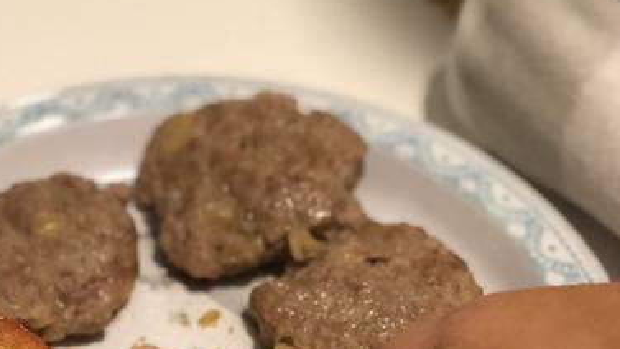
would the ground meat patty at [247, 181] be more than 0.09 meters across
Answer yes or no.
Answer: no
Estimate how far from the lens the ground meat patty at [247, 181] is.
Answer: The camera is 0.560 meters from the ground meat patty at [247, 181].
